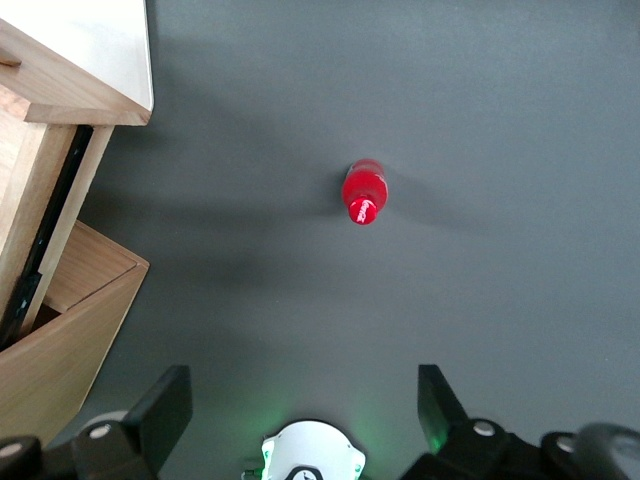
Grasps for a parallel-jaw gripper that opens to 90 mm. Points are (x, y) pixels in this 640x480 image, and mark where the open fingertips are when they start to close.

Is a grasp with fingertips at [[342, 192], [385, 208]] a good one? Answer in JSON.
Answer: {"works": true}

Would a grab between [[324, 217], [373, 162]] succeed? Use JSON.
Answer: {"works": false, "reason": "slips"}

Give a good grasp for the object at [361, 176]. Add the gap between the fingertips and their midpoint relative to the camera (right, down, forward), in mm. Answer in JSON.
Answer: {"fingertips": [[338, 197], [388, 198]], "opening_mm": 51, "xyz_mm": [39, -43, 390]}

